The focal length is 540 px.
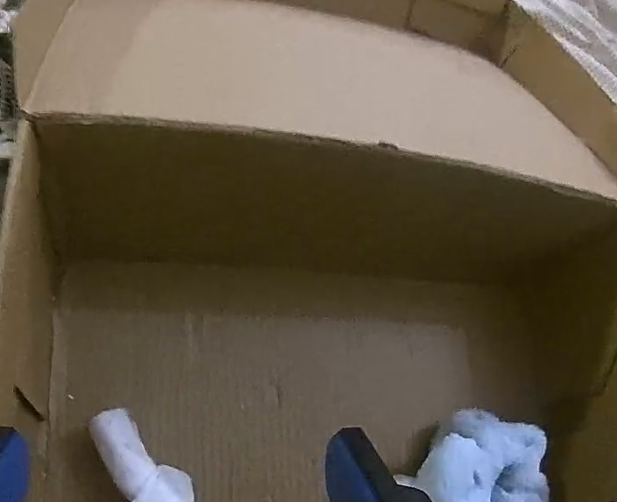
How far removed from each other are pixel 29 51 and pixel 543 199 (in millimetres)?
220

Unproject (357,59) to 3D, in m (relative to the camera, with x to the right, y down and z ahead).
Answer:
(0.028, -0.096, 0.262)

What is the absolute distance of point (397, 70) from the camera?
0.266m

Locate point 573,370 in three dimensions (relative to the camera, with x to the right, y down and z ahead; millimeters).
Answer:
(156, 63, 278)

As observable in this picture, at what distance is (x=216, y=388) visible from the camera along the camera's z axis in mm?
240

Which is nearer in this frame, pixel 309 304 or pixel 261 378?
pixel 261 378

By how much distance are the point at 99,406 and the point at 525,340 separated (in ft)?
0.814

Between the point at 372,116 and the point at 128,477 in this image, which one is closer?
the point at 128,477

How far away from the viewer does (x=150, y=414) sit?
224 mm

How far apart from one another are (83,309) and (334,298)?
12.7 cm

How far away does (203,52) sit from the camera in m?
0.218

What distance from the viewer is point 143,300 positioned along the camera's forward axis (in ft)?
0.803

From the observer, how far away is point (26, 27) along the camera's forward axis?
6.13 inches

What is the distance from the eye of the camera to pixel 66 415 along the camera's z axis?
0.210 metres

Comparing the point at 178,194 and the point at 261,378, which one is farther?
the point at 261,378

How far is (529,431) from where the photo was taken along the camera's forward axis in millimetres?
244

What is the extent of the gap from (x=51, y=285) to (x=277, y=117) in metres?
0.119

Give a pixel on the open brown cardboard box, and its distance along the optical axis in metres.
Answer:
(324, 362), 0.264 metres
